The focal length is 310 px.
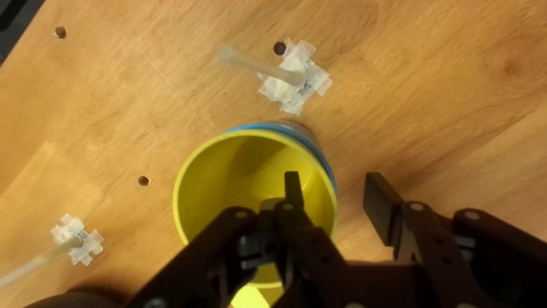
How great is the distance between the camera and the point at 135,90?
0.25 meters

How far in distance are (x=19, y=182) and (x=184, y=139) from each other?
17.4cm

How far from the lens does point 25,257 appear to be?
31.6cm

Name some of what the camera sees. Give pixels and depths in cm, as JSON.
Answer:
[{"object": "yellow cup", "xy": [239, 167], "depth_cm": 22.8}, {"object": "translucent straw", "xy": [264, 66], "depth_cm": 17.1}]

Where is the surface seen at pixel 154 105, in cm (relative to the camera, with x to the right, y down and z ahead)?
(-9.7, -4.0, 25.1)

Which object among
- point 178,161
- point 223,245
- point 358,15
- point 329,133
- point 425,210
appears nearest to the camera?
point 223,245

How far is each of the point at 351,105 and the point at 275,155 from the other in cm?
6.6

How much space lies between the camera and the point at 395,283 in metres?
0.09

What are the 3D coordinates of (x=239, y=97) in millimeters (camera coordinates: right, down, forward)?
(-27, -44, 237)

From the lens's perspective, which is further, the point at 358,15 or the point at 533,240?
the point at 358,15

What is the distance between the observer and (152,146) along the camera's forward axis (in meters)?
0.26

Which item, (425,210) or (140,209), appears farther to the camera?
(140,209)

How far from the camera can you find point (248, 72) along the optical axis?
0.23 metres

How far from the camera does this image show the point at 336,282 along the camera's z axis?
0.252ft

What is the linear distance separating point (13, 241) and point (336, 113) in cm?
33.9

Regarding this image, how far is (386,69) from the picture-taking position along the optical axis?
0.706ft

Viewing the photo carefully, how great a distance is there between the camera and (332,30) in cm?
21.4

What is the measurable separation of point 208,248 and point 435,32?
7.78 inches
